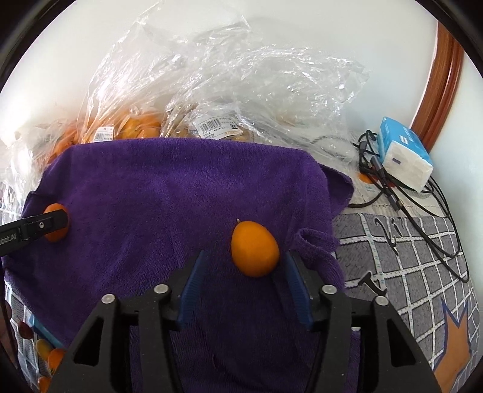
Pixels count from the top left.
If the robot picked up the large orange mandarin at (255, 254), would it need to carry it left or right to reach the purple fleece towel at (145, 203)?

Left

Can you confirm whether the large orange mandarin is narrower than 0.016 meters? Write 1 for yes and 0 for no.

0

